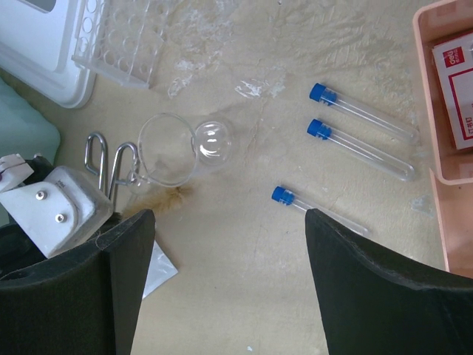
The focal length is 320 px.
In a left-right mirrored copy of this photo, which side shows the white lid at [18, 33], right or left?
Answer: right
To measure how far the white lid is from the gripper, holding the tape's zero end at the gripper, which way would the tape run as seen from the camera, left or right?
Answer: left
